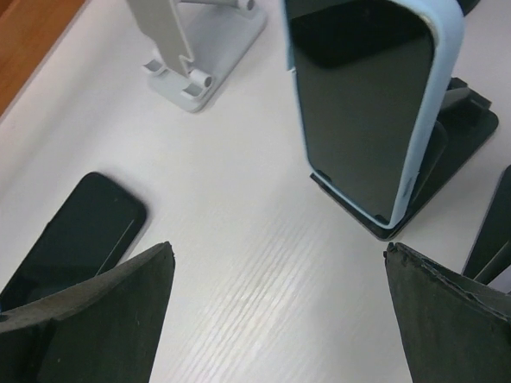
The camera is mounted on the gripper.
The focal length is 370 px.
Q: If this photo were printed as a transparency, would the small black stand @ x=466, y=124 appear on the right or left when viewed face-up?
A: right
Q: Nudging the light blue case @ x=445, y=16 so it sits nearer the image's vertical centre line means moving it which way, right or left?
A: left
